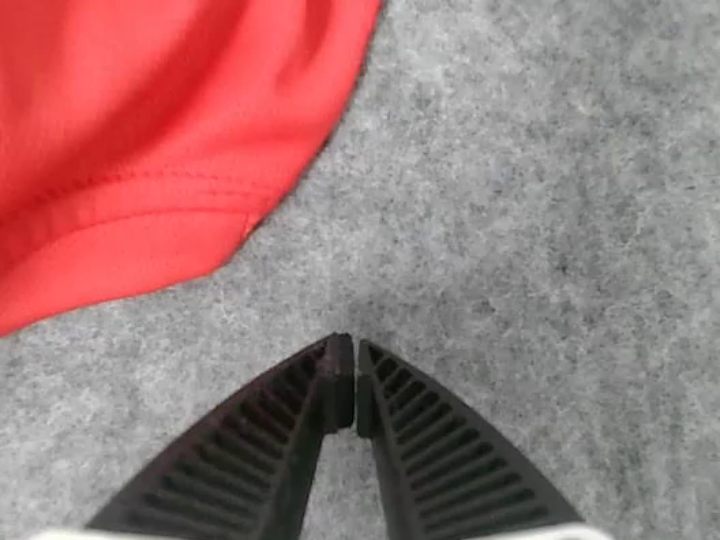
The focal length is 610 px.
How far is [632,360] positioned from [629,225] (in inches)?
1.20

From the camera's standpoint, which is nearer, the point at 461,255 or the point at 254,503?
the point at 254,503

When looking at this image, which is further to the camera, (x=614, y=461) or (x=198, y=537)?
(x=614, y=461)

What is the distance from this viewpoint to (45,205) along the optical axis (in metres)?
0.131

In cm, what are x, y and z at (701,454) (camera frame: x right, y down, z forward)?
(7.5, 4.1, 13.3)

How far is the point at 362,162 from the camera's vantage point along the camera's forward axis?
14.1 centimetres

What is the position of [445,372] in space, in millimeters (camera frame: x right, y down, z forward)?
(19, 23, 136)

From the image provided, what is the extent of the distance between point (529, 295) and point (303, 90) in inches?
2.68

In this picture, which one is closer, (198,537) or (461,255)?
(198,537)

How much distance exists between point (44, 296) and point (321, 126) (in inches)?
2.71

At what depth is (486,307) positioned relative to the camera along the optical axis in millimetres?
137

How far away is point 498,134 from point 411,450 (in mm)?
78

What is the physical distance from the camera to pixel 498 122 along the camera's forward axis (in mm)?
140

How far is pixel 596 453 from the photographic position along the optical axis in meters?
0.134

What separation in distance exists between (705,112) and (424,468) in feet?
0.352

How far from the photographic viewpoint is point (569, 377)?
5.32 inches

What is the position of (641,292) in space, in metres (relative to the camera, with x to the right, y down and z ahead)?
(0.064, 0.005, 0.136)

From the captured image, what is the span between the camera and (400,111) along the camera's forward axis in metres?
0.141

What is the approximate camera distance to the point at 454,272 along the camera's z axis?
138 millimetres

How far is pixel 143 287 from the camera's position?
13.5 centimetres

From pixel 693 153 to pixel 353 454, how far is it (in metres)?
0.103
